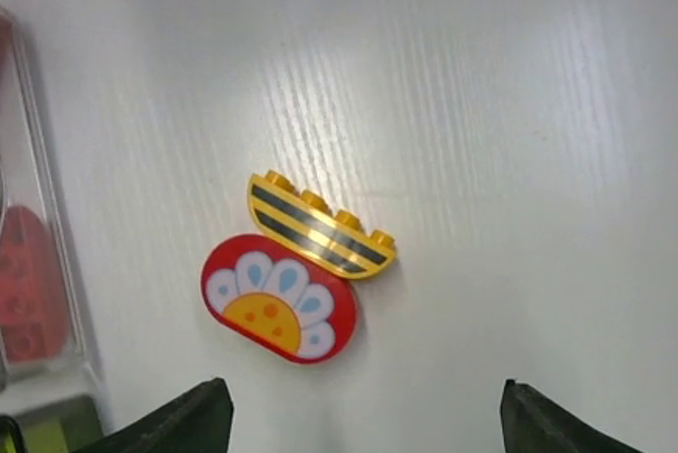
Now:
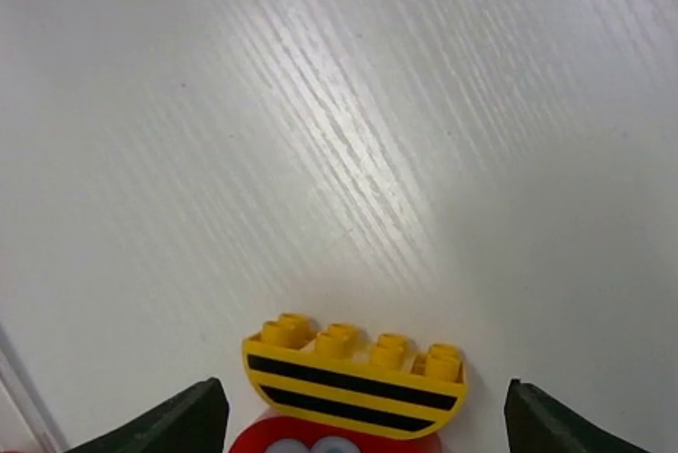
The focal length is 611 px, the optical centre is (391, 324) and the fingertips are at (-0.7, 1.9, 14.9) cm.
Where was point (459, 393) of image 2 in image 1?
[389, 255]
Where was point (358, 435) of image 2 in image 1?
[311, 264]
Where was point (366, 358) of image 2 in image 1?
[330, 218]
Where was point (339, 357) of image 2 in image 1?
[315, 207]
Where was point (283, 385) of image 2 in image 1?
[271, 213]
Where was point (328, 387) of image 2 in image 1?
[301, 224]
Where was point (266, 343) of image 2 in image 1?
[267, 181]
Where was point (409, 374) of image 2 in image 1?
[358, 233]
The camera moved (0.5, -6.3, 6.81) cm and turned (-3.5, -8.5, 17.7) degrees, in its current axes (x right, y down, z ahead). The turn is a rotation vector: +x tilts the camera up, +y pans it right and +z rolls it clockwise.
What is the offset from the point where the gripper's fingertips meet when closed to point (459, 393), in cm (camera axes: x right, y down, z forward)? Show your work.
In image 1: (389, 255)
Lens distortion: small
Without the rotation = (389, 255) rotated by (3.5, 8.5, -17.7) degrees = (452, 207)
Shift in y = 207 − 393 = -186 px
Pixels from centre = 207 − 324 = -117 px
Depth = (focal length × move down − pixels from centre × move ahead) ÷ shift = (611 × (-6.3) − (-117) × 6.81) ÷ (-186) = (-3849.3 − (-796.77)) ÷ (-186) = -3052.53 ÷ (-186) = 16.4 cm
Right of the camera = (x − centre x) × depth ÷ focal length = (459 − 391) × 16.4 ÷ 611 = 1.8 cm
Down from the camera = (y − centre y) × depth ÷ focal length = (393 − 324) × 16.4 ÷ 611 = 1.9 cm
From the fingertips = (right, down, depth) − fingertips = (1.8, 1.9, 16.4) − (-0.7, 1.9, 14.9) = (2.5, 0.0, 1.5) cm
Between the fingers? maybe
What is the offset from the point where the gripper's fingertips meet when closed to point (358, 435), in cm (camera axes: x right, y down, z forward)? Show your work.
In image 1: (311, 264)
Lens distortion: small
Without the rotation = (311, 264) rotated by (3.5, 8.5, -17.7) degrees = (380, 241)
Shift in y = 241 − 435 = -194 px
Pixels from centre = 241 − 324 = -83 px
Depth = (focal length × move down − pixels from centre × move ahead) ÷ shift = (611 × (-6.3) − (-83) × 6.81) ÷ (-194) = (-3849.3 − (-565.23)) ÷ (-194) = -3284.07 ÷ (-194) = 16.9 cm
Right of the camera = (x − centre x) × depth ÷ focal length = (358 − 391) × 16.9 ÷ 611 = -0.9 cm
Down from the camera = (y − centre y) × depth ÷ focal length = (435 − 324) × 16.9 ÷ 611 = 3.1 cm
From the fingertips = (right, down, depth) − fingertips = (-0.9, 3.1, 16.9) − (-0.7, 1.9, 14.9) = (-0.2, 1.2, 2.0) cm
Between the fingers? no
